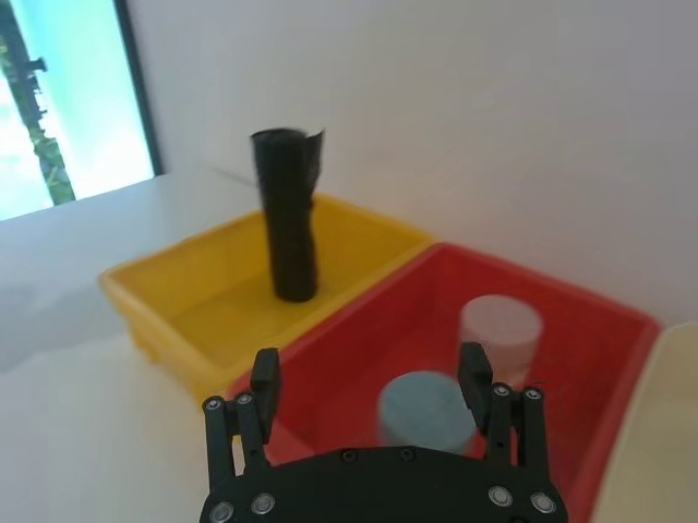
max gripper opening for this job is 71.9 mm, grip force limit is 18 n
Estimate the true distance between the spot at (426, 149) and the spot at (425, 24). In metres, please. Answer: 0.116 m
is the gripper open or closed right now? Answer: open
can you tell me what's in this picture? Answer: a black gripper is in front of a yellow bin with a black roll standing in it and a red bin holding a grey-blue and a pale pink cylinder, all on a white surface by a wall.
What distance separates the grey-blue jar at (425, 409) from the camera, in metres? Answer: 0.215 m
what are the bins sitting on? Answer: a white tabletop
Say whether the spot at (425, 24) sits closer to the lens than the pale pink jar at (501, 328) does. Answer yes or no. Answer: No
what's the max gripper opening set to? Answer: the max gripper opening is 71.9 mm.
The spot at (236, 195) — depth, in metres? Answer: 0.657 m
